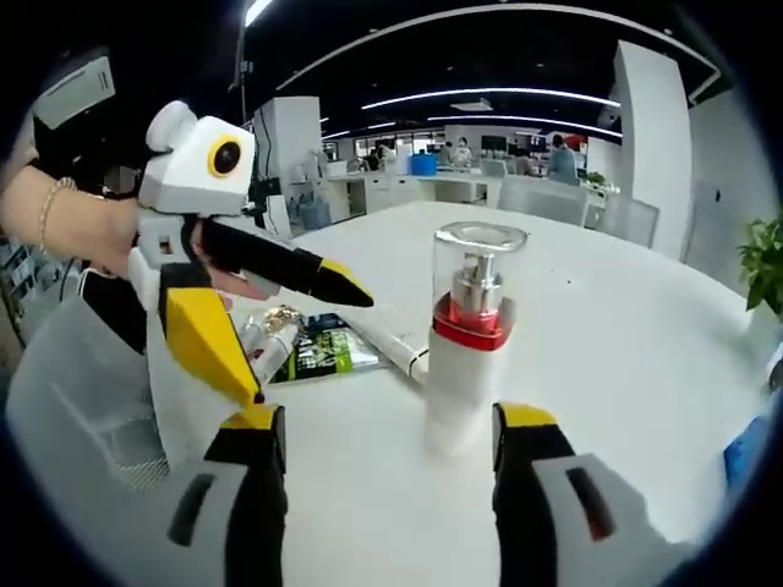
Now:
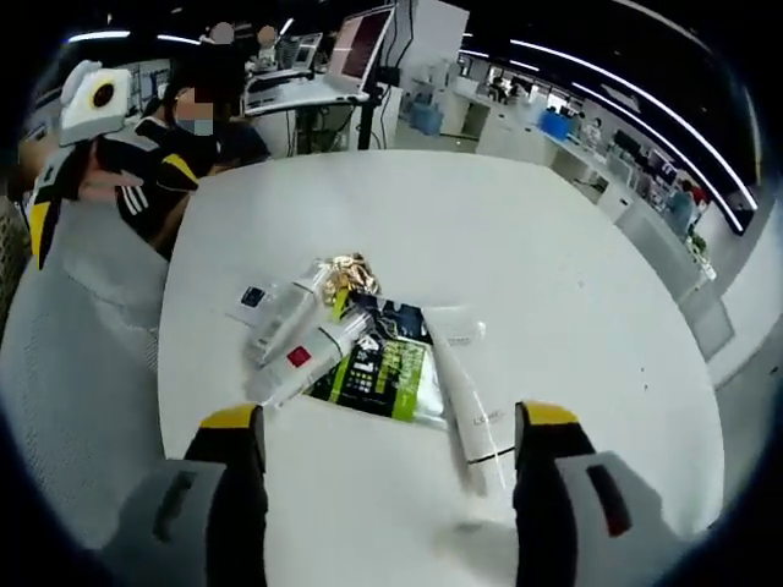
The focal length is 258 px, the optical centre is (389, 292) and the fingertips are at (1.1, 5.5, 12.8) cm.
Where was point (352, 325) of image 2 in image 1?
[288, 331]
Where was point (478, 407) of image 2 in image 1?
[409, 350]
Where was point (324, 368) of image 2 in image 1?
[278, 360]
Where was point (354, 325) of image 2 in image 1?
[289, 331]
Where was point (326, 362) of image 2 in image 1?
[276, 353]
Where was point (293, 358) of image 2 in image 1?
[255, 355]
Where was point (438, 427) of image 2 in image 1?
[376, 367]
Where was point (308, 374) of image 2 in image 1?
[266, 363]
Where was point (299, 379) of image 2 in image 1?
[260, 367]
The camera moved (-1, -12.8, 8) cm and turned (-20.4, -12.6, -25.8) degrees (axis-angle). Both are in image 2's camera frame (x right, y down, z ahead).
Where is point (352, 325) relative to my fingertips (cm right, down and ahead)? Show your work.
Match in image 1: (288, 331)
Lens distortion: small
With the camera's turn undone = (288, 331) rotated by (20.4, 12.6, 25.8) degrees = (359, 206)
Disparity in y = 206 - 325 = -119 px
Pixels from centre = 206 - 292 = -86 px
Depth = (focal length × move down - pixels from centre × move ahead) / disparity = (258 × (-12.8) - (-86) × 8) / (-119) = (-3302.4 - (-688)) / (-119) = -2614.4 / (-119) = 22.0 cm
Right of the camera = (x - centre x) × depth / focal length = (352 - 389) × 22.0 / 258 = -3.2 cm
Down from the camera = (y - centre y) × depth / focal length = (325 - 292) × 22.0 / 258 = 2.8 cm
Offset = (right, down, depth) - fingertips = (-3.2, 2.8, 22.0) - (1.1, 5.5, 12.8) = (-4.3, -2.7, 9.2) cm
Between the fingers? no
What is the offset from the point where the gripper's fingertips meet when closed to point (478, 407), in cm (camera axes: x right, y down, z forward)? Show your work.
Match in image 1: (409, 350)
Lens distortion: too large to triangulate
Depth by eye ≈ 18.3 cm
Right of the camera ≈ 7.2 cm
Down from the camera ≈ 9.2 cm
Offset = (right, down, depth) - fingertips = (7.2, 9.2, 18.3) - (1.1, 5.5, 12.8) = (6.1, 3.7, 5.5) cm
Between the fingers? no
